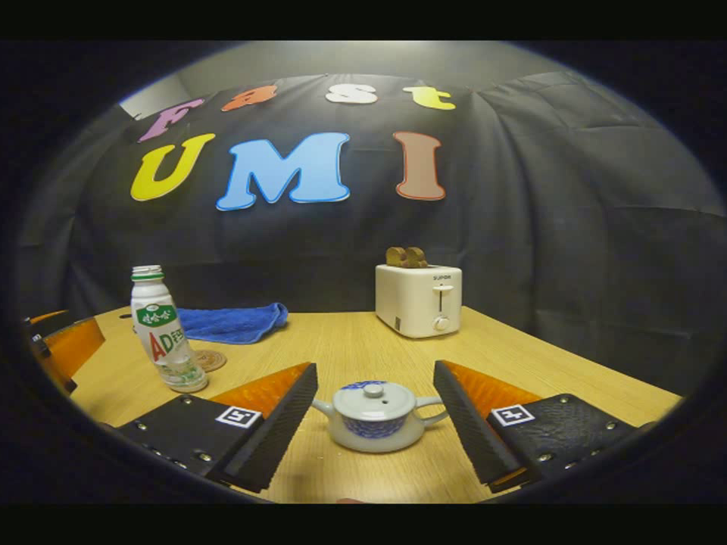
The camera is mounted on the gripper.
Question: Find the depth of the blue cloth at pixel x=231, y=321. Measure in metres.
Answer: 0.426

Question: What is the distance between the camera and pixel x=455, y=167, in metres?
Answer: 0.604

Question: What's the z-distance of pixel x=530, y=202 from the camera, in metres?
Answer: 0.527

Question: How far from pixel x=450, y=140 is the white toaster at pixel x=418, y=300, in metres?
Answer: 0.621

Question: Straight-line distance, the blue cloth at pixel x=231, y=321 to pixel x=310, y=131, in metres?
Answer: 0.617

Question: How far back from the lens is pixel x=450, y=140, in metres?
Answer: 0.587

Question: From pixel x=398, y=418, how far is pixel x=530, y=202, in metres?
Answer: 0.741

